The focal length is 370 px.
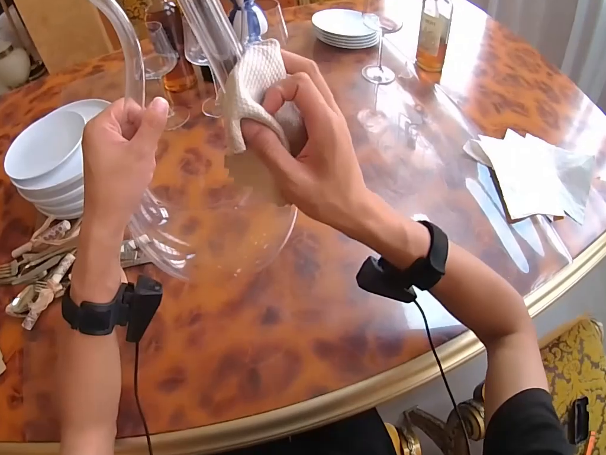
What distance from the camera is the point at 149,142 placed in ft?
0.91

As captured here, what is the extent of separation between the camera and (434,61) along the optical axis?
2.534 feet

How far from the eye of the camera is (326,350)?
0.45 metres

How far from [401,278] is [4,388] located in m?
0.55

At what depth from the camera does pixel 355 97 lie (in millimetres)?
732

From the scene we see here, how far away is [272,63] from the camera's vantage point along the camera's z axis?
0.26 meters

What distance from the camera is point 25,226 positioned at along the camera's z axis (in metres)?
0.54

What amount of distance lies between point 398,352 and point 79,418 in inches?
14.87

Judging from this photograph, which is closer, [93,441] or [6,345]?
[93,441]

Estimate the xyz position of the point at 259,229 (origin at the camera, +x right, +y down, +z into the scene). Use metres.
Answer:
(-0.066, 0.003, 0.555)

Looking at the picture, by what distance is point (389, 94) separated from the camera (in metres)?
0.74

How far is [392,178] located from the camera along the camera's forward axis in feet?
1.97

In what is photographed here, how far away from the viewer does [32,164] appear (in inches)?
18.71

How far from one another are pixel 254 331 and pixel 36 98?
35.53 inches

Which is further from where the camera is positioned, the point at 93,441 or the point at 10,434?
the point at 10,434

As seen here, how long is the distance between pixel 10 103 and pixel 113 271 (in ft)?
3.08

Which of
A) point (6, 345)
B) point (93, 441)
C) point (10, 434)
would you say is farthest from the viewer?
point (6, 345)

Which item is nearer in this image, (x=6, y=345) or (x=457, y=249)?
(x=457, y=249)

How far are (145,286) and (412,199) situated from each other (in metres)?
0.43

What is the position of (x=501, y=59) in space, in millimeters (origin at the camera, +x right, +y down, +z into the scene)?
(607, -445, 857)

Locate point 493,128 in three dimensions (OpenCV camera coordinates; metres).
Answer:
(0.421, -0.193, 0.685)

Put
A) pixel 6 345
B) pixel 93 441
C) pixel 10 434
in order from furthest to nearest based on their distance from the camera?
pixel 6 345
pixel 10 434
pixel 93 441

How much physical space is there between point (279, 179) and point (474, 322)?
0.26m
